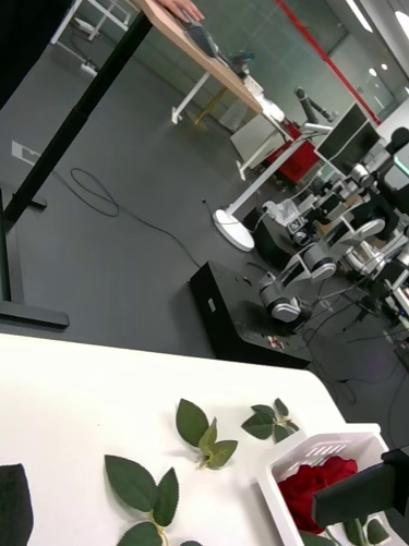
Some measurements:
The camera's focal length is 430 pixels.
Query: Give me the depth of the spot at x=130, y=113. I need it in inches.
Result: ~165.8 in
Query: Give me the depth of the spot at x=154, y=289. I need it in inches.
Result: ~92.2 in
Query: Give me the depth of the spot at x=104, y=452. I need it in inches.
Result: ~19.5 in
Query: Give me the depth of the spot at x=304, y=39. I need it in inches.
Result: ~221.7 in
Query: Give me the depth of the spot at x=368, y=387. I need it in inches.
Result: ~136.9 in
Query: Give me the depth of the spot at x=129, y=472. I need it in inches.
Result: ~19.1 in
